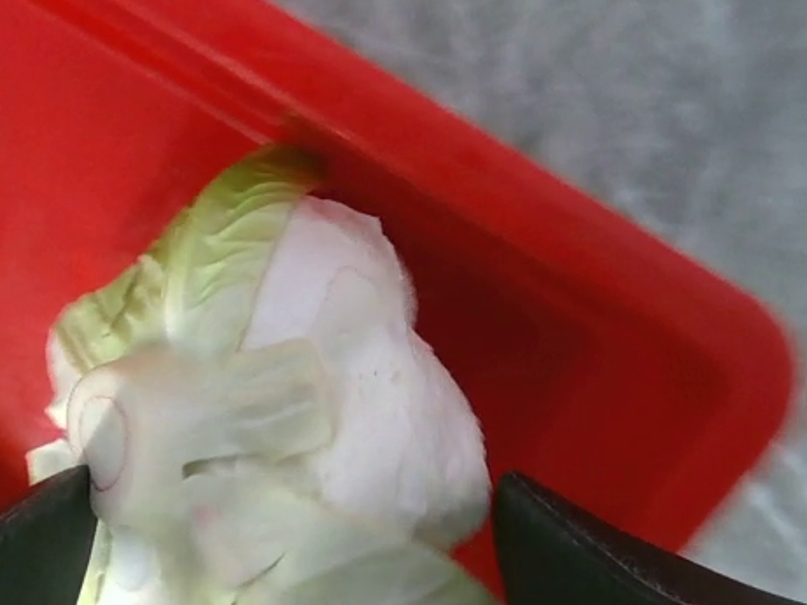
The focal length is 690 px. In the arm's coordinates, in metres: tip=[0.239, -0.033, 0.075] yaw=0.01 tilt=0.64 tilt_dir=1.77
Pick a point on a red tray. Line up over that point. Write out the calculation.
Red tray: at (14, 135)
Spot straight below the gripper: (290, 487)
Error right in the picture ≈ -0.090 m
Error up in the picture ≈ 0.081 m
Picture right, in the arm's axes = (cos(yaw), sin(yaw)) = (cos(0.01), sin(0.01)) = (1.000, 0.010)
Picture up, in the arm's axes = (-sin(yaw), cos(yaw)) = (-0.010, 1.000)
Move = error right × picture right + error up × picture up = -0.090 × (1.000, 0.010) + 0.081 × (-0.010, 1.000) = (-0.091, 0.080) m
New position = tip + move = (0.239, -0.033) + (-0.091, 0.080) = (0.148, 0.047) m
Distance to move = √((-0.091)² + 0.080²) = 0.121 m
Lined up before the move (within 0.02 m)? 0.121 ≥ 0.02, so no
